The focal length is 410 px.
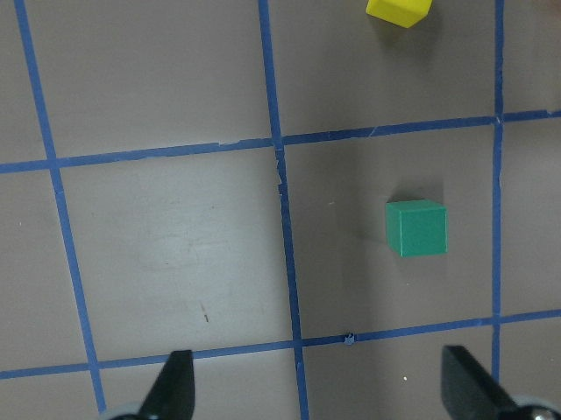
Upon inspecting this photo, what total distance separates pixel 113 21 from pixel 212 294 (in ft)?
0.993

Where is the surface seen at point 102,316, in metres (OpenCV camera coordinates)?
(-0.204, 0.119, 0.462)

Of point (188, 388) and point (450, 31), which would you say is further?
point (450, 31)

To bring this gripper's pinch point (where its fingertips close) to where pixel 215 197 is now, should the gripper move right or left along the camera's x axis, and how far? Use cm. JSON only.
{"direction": "left", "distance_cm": 8.6}

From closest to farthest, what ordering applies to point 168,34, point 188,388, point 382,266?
point 188,388 < point 168,34 < point 382,266

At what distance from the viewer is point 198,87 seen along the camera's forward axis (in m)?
0.418

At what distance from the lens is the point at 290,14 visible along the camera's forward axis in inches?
16.09

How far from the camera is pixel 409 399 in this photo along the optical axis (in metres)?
0.500

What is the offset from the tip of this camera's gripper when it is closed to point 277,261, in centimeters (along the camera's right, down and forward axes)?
(-1.9, -0.1, 29.8)

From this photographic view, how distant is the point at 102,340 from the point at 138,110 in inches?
10.43

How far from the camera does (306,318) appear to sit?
0.474 m

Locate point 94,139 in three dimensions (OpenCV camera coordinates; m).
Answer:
(-0.196, -0.075, 0.423)

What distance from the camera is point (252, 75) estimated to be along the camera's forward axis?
0.419m

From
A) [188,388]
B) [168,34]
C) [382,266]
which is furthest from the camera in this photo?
[382,266]

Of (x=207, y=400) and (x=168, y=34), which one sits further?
(x=207, y=400)

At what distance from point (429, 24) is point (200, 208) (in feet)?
1.009

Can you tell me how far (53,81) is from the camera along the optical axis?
411 mm

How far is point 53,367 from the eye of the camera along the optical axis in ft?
1.547

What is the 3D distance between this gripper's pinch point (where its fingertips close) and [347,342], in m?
0.341

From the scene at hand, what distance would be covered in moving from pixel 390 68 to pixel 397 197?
137mm

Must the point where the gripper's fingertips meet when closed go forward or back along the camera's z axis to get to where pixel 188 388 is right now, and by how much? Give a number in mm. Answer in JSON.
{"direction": "back", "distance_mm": 21}

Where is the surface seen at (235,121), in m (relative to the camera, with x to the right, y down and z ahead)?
(-0.050, -0.095, 0.427)

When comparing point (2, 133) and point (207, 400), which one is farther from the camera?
point (207, 400)

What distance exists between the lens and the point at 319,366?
1.595ft

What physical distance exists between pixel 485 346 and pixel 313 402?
0.219 meters

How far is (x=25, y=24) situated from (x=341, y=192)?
360 mm

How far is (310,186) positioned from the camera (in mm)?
444
